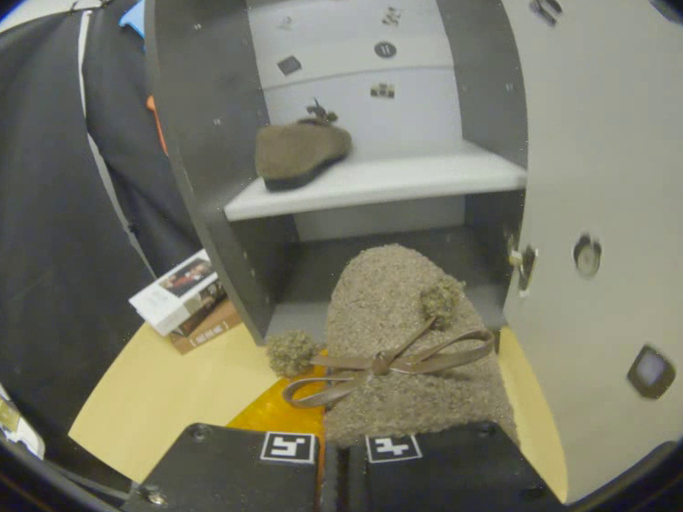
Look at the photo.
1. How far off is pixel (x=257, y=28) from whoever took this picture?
Its depth is about 358 millimetres.
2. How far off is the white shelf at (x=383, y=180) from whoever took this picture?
Its depth is about 316 millimetres.
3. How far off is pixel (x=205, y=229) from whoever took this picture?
Its depth is about 279 millimetres.
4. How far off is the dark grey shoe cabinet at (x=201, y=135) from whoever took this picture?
Its depth is about 265 millimetres.
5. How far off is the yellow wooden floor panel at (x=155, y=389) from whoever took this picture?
Its depth is about 413 millimetres.
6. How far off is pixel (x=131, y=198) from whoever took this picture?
Its depth is about 786 millimetres.
